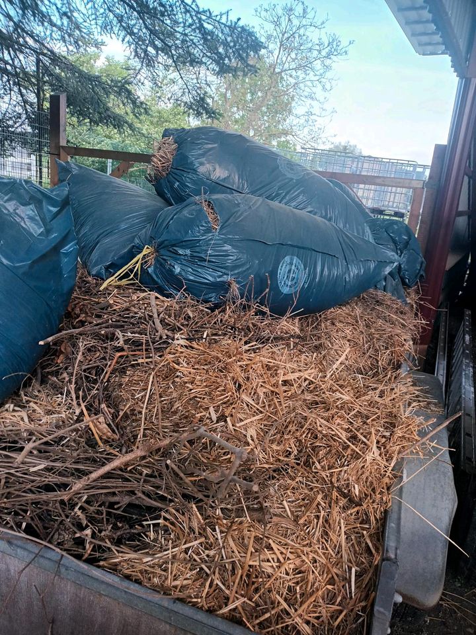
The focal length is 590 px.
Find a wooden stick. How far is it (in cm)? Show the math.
Pixel: (120, 463)
Edges: (65, 496), (178, 435)
Size in pixels = √((178 − 65)² + (496 − 435)²) = 128 px
Real size ≈ 32.2 cm
Distance from the camera = focal length × real size ÷ size in pixels = 590 × 32.2 ÷ 128 = 148.4 cm
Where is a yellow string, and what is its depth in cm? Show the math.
Pixel: (129, 270)
Edges: (101, 290), (153, 249)
Size in pixels = √((153 − 101)² + (290 − 249)²) = 66 px
Real size ≈ 23.6 cm
Distance from the camera = focal length × real size ÷ size in pixels = 590 × 23.6 ÷ 66 = 211.0 cm
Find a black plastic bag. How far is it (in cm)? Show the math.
Pixel: (258, 254)
Edges: (137, 242), (391, 268)
Size in pixels = √((391 − 137)² + (268 − 242)²) = 255 px
Real size ≈ 90.5 cm
Distance from the camera = focal length × real size ÷ size in pixels = 590 × 90.5 ÷ 255 = 209.4 cm
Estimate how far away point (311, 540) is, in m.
1.557
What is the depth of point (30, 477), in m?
1.503
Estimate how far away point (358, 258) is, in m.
2.363
